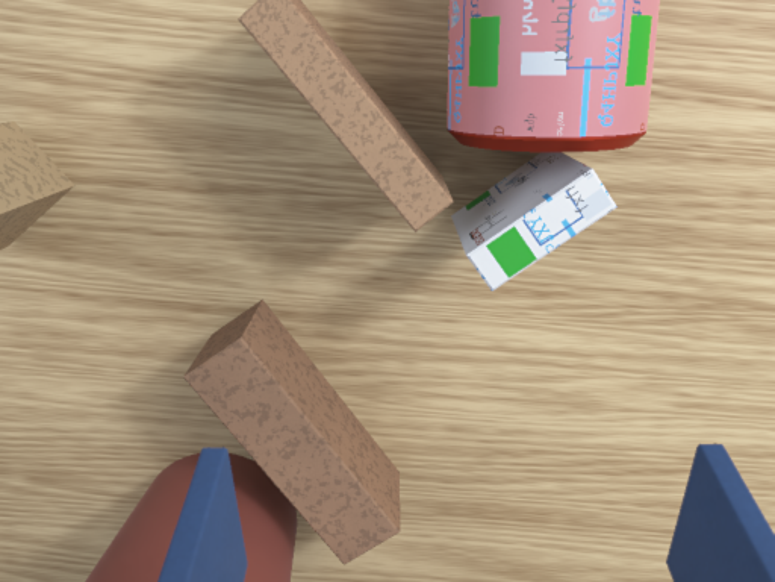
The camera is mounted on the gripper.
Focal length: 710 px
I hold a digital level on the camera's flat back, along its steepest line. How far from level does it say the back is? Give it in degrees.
Approx. 18°.
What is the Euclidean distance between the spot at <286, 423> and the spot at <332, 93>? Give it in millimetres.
Approx. 121 millimetres.
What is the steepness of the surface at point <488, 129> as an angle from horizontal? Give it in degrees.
Approx. 43°.
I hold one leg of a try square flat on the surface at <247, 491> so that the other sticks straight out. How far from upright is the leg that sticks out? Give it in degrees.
Approx. 87°.
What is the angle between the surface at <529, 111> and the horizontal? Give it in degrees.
Approx. 20°.
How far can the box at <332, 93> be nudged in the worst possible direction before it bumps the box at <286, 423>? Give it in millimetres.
Approx. 74 millimetres.
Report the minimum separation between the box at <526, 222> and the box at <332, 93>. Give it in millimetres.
Approx. 15 millimetres.
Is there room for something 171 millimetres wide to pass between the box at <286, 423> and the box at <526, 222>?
No.
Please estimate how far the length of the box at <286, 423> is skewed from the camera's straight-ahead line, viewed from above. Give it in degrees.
Approx. 36°.
